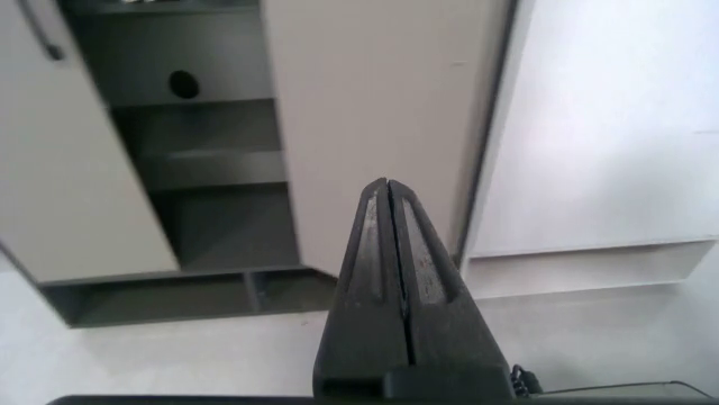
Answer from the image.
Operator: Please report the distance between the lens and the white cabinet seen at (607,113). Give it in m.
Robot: It's roughly 0.399 meters from the lens.
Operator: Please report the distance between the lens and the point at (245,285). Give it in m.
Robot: It's roughly 0.600 meters from the lens.
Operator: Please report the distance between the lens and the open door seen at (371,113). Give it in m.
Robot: It's roughly 0.399 meters from the lens.
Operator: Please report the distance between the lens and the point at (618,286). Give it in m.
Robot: It's roughly 0.625 meters from the lens.
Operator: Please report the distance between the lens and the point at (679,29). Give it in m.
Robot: It's roughly 0.348 meters from the lens.
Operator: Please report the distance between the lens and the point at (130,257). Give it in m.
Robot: It's roughly 0.476 meters from the lens.
